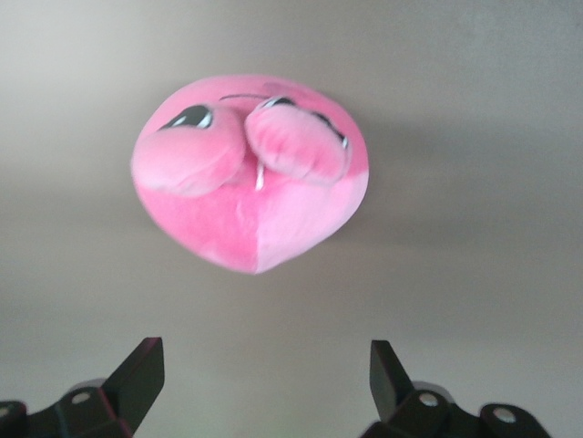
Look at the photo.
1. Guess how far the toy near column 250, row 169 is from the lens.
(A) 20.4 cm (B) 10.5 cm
(A)
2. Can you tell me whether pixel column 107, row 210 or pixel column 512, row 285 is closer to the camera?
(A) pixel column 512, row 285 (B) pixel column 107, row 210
(B)
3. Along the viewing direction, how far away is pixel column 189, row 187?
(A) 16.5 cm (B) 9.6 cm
(A)
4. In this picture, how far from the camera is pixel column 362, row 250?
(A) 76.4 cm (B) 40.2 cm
(B)
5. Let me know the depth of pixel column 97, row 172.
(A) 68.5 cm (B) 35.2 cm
(B)
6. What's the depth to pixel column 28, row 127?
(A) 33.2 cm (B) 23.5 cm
(A)
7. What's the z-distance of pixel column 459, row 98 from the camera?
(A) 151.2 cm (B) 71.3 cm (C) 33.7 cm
(C)
